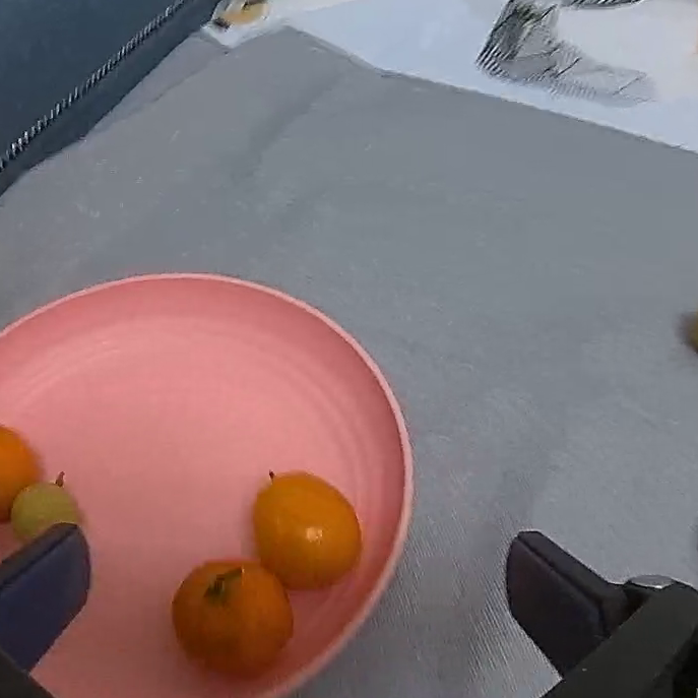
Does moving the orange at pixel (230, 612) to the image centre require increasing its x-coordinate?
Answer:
Yes.
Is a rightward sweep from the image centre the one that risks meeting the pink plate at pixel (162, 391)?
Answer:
No.
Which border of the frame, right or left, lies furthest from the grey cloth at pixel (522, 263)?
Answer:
Left.
